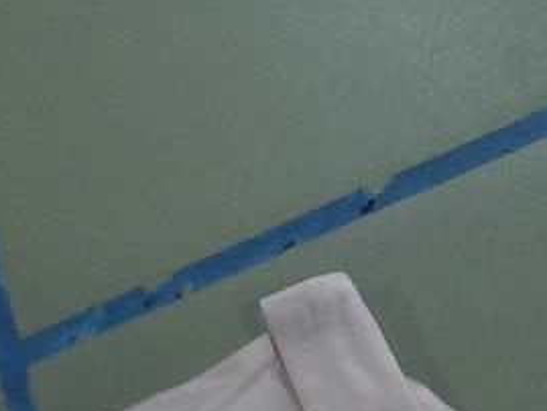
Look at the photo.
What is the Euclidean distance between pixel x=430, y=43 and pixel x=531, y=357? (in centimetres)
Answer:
11.9cm.
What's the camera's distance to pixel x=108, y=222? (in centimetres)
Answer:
32.5cm.
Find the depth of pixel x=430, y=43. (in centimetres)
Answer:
33.2cm.
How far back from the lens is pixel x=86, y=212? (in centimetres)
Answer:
32.9cm.
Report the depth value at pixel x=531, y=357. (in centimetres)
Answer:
27.4cm.
